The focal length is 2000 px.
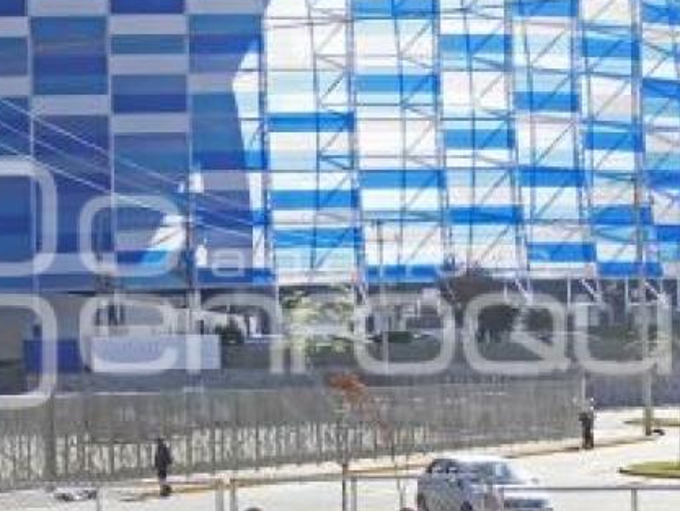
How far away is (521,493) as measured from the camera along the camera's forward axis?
31058mm

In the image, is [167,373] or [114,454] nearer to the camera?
[114,454]

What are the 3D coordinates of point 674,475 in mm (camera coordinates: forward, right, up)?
(43233, 7184, -4739)

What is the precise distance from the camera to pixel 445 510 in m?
33.3

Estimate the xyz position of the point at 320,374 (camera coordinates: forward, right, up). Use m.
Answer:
(71.11, -0.70, -4.24)

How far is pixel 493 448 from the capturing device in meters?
58.1

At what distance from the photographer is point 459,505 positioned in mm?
32720

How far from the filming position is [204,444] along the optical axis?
49.7 meters

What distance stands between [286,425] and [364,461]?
3206 mm

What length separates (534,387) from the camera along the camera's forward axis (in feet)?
204

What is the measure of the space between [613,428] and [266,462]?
20931 mm

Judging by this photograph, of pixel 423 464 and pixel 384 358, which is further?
pixel 384 358

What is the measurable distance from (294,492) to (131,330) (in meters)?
32.8

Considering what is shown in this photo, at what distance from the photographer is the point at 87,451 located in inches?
1827

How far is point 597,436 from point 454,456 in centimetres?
2792

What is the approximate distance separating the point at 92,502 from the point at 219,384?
95.3 ft

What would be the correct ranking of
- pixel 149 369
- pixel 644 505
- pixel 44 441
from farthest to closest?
pixel 149 369 → pixel 44 441 → pixel 644 505

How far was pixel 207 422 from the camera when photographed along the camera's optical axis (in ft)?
163

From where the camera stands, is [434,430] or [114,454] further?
[434,430]

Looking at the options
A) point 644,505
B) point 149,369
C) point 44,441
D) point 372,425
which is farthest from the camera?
point 149,369

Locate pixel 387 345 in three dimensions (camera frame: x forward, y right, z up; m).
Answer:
(77.55, 1.83, -3.48)

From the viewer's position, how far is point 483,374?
253 feet

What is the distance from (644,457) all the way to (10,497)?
60.5ft
